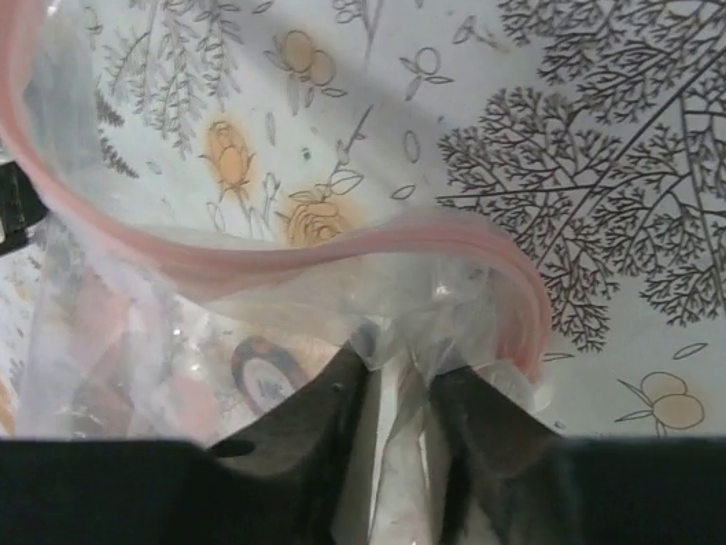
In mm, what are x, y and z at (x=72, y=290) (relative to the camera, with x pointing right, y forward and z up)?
(-134, 283, -8)

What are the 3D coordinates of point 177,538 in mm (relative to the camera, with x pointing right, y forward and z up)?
(-10, 32, -14)

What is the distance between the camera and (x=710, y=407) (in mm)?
120

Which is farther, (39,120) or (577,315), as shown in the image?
(39,120)

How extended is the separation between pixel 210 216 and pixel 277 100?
54mm

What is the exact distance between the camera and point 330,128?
0.150 m

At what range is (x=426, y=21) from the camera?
12.2 cm

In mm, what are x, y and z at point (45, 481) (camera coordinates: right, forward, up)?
(-17, 34, -12)

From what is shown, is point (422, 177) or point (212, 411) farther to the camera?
point (212, 411)

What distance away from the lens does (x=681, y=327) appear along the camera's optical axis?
0.117 meters

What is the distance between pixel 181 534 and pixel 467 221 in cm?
11.2

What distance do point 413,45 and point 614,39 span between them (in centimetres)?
4.2

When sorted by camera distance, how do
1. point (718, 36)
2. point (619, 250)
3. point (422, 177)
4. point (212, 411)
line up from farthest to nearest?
point (212, 411) → point (422, 177) → point (619, 250) → point (718, 36)

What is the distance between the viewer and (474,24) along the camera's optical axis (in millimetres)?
116

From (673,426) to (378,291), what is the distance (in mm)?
74

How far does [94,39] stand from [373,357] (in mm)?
145

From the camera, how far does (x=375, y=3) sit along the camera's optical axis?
0.419 feet

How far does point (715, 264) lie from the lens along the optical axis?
108mm

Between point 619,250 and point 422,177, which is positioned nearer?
point 619,250

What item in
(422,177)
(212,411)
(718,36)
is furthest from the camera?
(212,411)

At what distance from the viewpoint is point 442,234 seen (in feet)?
0.453

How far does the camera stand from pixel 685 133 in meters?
0.102

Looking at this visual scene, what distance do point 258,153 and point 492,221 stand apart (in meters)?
0.073
